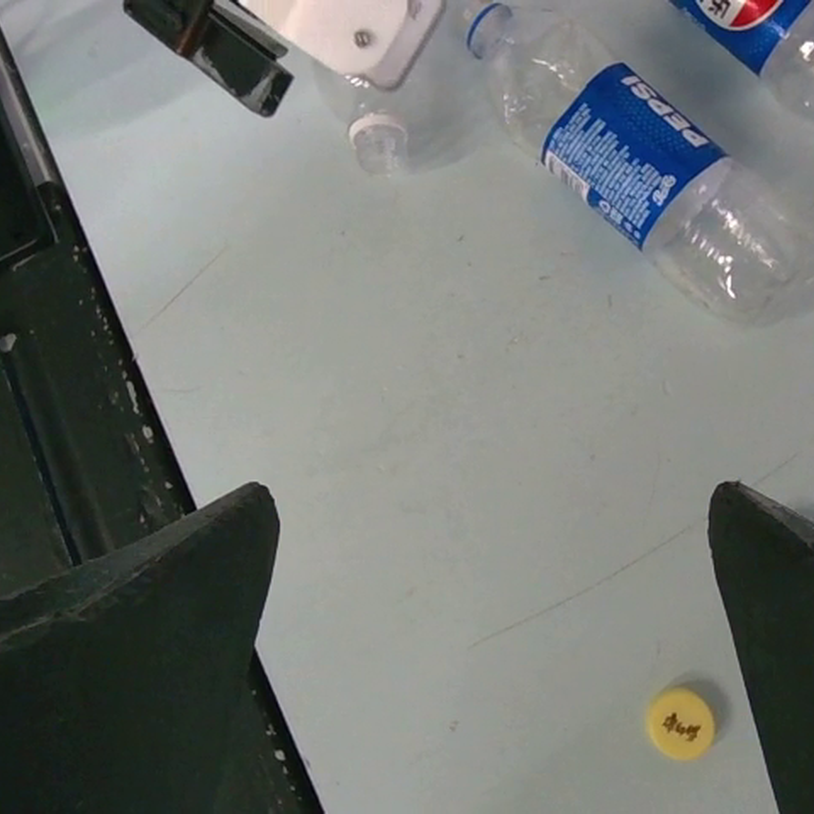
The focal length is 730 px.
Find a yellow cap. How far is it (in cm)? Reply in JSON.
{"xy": [684, 724], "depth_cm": 32.5}
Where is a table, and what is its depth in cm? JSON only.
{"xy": [446, 424], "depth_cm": 37.9}
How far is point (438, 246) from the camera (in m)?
0.405
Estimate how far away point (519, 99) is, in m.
0.387
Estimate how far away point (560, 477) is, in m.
0.368
